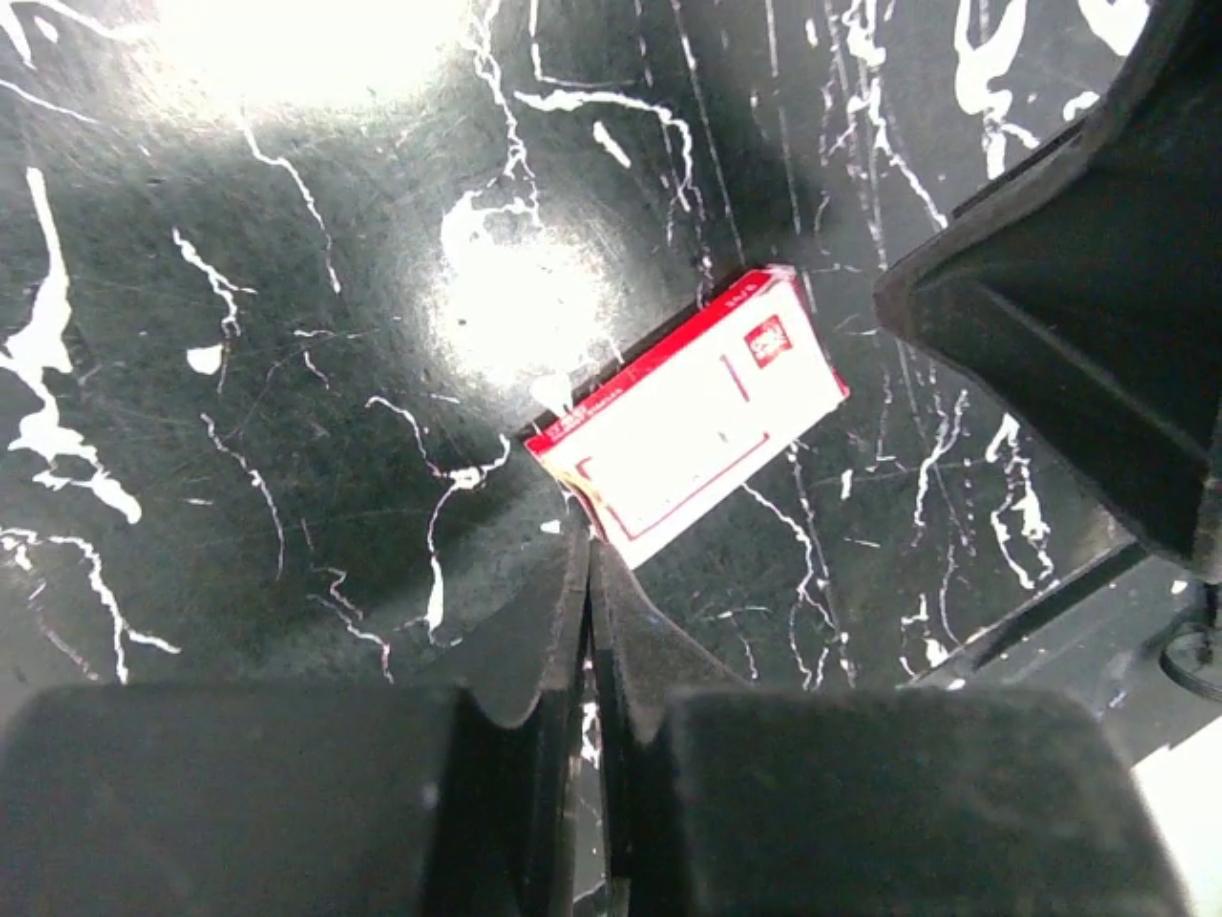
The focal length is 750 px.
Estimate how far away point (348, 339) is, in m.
0.150
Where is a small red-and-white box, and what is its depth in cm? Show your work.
Position in the image: (739, 381)
Edge pixels: (585, 501), (812, 329)
Apparent span = sqrt((812 - 585)^2 + (501 - 329)^2) = 285 px
True span ≈ 6.6 cm
Distance = focal length * true span / apparent span = 750 * 6.6 / 285 = 17.4 cm
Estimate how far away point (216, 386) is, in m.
0.144
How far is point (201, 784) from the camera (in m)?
0.031
